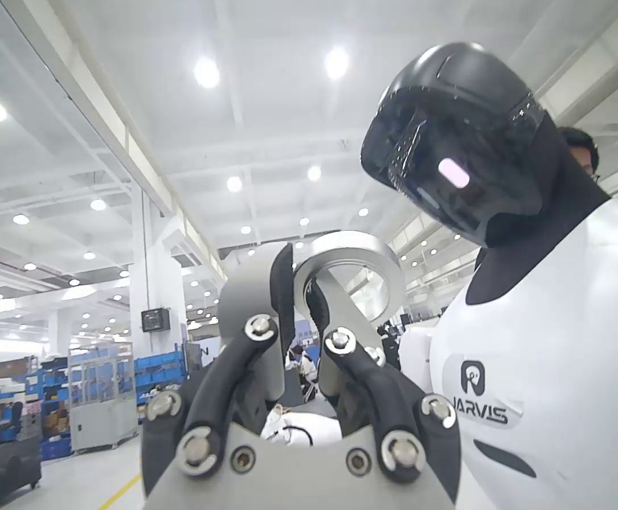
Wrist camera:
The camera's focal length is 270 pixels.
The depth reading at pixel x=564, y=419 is 0.17 m.
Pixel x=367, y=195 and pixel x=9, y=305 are 11.12 m apart.
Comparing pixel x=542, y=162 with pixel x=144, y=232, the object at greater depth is pixel x=144, y=232.
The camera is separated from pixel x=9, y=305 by 7.14 m.
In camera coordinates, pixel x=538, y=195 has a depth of 0.27 m.
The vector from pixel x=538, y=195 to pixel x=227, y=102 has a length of 5.57 m.
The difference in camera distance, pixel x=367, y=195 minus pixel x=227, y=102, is 3.48 m.
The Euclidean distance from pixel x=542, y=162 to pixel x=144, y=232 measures 7.32 m.
